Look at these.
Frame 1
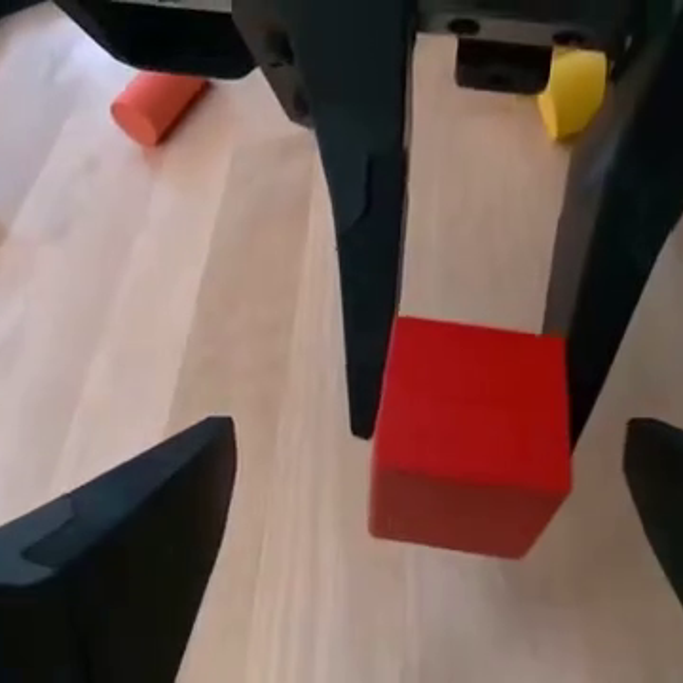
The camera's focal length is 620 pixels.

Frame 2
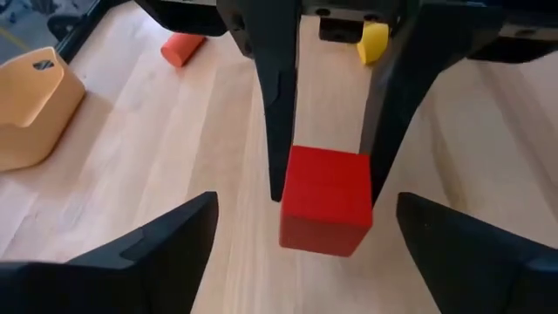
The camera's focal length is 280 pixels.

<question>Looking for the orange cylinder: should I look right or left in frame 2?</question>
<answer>Left.</answer>
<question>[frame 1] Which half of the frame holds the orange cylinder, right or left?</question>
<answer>Left.</answer>
